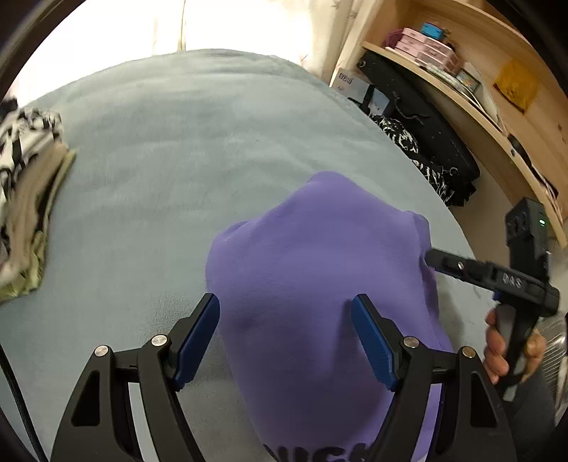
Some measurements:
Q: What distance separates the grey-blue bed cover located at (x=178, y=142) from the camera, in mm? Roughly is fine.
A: 296 millimetres from the camera.
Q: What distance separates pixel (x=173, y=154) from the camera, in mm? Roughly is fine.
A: 281 millimetres from the camera.
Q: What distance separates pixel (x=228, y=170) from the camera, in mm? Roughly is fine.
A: 294 millimetres from the camera.
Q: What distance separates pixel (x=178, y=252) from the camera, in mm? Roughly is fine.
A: 212 millimetres from the camera.
